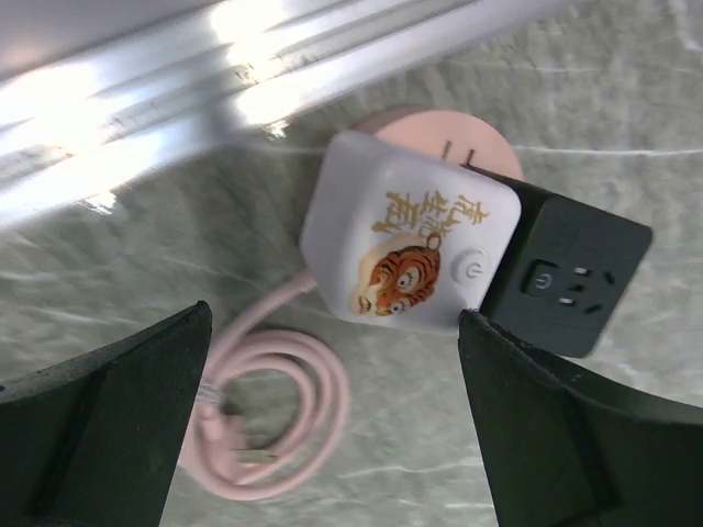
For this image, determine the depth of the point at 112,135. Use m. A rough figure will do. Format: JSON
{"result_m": 0.18}
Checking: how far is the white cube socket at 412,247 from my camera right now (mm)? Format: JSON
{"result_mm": 132}
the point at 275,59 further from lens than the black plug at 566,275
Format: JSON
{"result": true}
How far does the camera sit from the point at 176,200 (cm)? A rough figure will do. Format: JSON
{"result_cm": 19}
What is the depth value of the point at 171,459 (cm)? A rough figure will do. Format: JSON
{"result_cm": 12}
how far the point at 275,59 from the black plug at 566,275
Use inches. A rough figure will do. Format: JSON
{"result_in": 6}
